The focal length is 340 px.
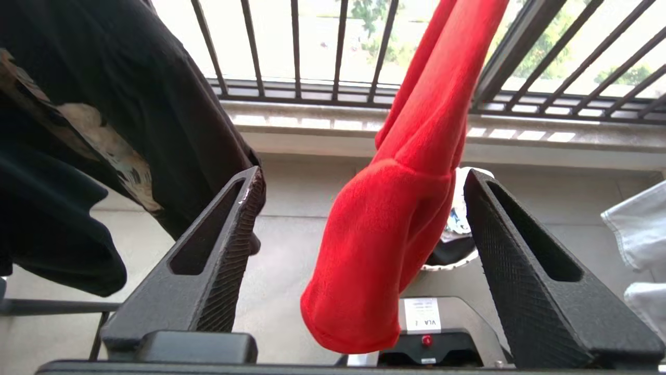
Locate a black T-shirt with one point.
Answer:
[104,104]

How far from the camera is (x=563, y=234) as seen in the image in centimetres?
137.1
